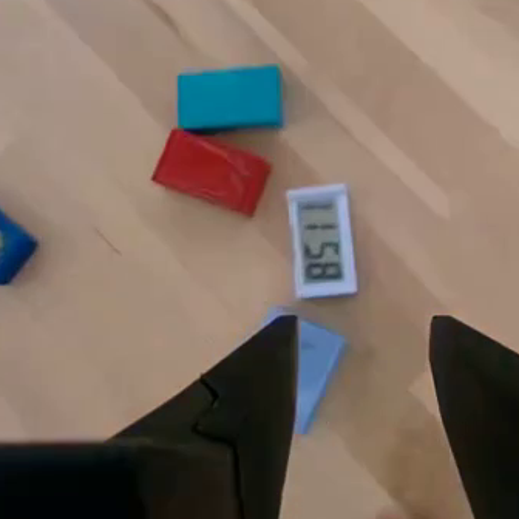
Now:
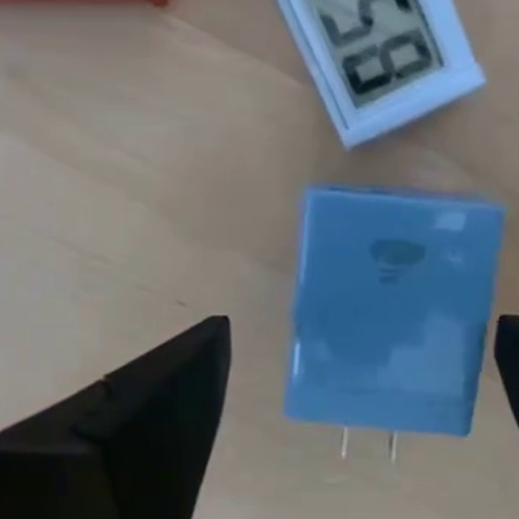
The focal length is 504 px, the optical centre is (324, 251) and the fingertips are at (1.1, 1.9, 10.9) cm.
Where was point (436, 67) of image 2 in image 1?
[339, 278]
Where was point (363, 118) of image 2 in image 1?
[306, 288]
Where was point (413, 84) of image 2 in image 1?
[329, 282]
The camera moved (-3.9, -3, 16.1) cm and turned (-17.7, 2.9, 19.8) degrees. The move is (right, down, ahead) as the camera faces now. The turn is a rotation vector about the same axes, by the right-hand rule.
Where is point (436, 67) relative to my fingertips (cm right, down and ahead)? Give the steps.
In image 1: (339, 278)
Lens distortion: small
Without the rotation = (339, 278) rotated by (17.7, -2.9, -19.8) degrees = (295, 120)
Shift in x = 295 − 436 = -141 px
Pixels from centre = 295 − 324 = -29 px
Depth = (focal length × move right − pixels from centre × move ahead) / shift = (504 × (-3.9) − (-29) × 16.1) / (-141) = (-1965.6 − (-466.9)) / (-141) = -1498.7 / (-141) = 10.6 cm
Right of the camera = (x − centre x) × depth / focal length = (436 − 324) × 10.6 / 504 = 2.4 cm
Down from the camera = (y − centre y) × depth / focal length = (67 − 251) × 10.6 / 504 = -3.9 cm
From the fingertips = (right, down, depth) − fingertips = (2.4, -3.9, 10.6) − (1.1, 1.9, 10.9) = (1.3, -5.8, -0.3) cm
Would closing now pinch that exact spot? no
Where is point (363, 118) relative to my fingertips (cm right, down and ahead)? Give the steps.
In image 1: (306, 288)
Lens distortion: small
Without the rotation = (306, 288) rotated by (17.7, -2.9, -19.8) degrees = (267, 142)
Shift in x = 267 − 363 = -96 px
Pixels from centre = 267 − 324 = -57 px
Depth = (focal length × move right − pixels from centre × move ahead) / shift = (504 × (-3.9) − (-57) × 16.1) / (-96) = (-1965.6 − (-917.7)) / (-96) = -1047.9 / (-96) = 10.9 cm
Right of the camera = (x − centre x) × depth / focal length = (363 − 324) × 10.9 / 504 = 0.8 cm
Down from the camera = (y − centre y) × depth / focal length = (118 − 251) × 10.9 / 504 = -2.9 cm
From the fingertips = (right, down, depth) − fingertips = (0.8, -2.9, 10.9) − (1.1, 1.9, 10.9) = (-0.3, -4.8, 0.0) cm
Would closing now pinch that exact spot? no
